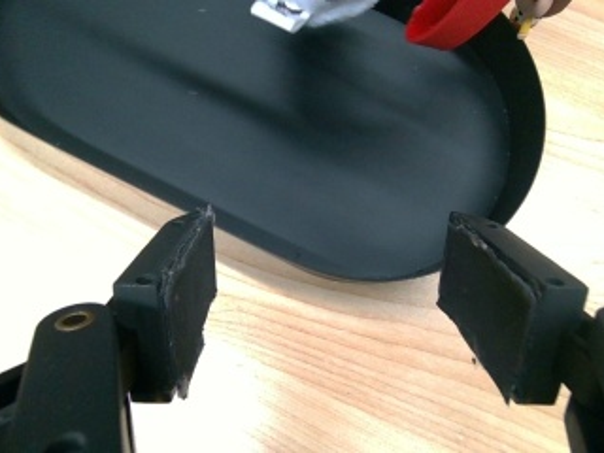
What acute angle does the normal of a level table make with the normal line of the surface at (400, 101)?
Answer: 1 deg.
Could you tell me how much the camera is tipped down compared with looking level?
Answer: 80 deg.
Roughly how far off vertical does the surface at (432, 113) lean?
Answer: 90 deg.
